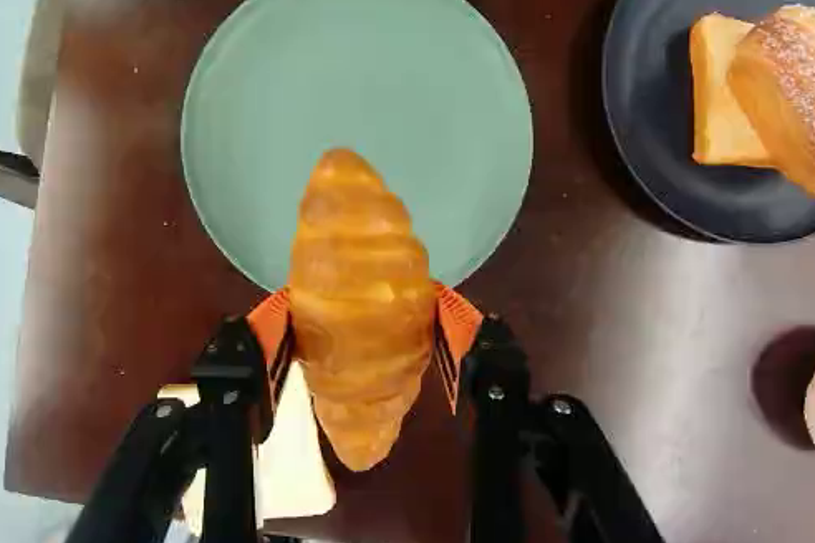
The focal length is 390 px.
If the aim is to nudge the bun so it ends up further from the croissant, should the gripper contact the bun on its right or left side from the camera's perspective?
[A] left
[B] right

A

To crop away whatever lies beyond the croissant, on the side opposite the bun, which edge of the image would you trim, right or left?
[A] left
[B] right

A

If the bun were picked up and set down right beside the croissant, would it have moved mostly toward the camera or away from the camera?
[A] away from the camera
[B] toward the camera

B

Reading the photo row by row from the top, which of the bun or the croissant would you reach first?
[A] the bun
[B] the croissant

A

